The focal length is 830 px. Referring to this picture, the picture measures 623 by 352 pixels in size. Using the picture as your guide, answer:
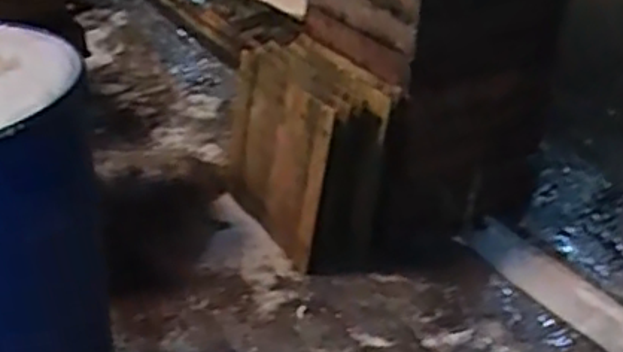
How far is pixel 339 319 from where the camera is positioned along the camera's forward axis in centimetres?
226.8

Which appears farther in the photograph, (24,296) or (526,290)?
(526,290)

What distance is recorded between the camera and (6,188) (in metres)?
1.422

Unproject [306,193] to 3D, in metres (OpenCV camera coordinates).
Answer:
(-0.017, 0.051, 2.469)

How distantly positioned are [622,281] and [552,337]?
1.302 ft

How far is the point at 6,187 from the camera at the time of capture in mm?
1418

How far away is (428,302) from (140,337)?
83.7 cm

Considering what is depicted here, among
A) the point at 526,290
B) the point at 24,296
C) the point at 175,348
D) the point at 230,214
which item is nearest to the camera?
the point at 24,296

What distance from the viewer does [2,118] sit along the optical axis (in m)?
1.274

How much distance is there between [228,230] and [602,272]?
110.8cm

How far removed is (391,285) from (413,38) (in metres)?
0.707

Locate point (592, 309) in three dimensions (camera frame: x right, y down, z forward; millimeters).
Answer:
(778, 375, 2408)

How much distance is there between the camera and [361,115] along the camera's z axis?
92.22 inches

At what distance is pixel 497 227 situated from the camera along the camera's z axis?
278.4 cm

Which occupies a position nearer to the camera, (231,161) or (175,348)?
(175,348)

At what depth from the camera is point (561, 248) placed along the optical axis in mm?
2637

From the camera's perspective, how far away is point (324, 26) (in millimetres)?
2647

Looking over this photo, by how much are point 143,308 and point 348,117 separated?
0.775m

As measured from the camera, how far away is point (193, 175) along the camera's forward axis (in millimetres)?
2891

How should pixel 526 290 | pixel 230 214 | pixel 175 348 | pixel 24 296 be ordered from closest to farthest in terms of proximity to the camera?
pixel 24 296 < pixel 175 348 < pixel 526 290 < pixel 230 214

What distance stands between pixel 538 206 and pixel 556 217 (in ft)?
0.221

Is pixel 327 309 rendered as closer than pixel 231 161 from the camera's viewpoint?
Yes

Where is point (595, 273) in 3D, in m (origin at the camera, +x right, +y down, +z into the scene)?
(0.827, 0.290, 2.541)
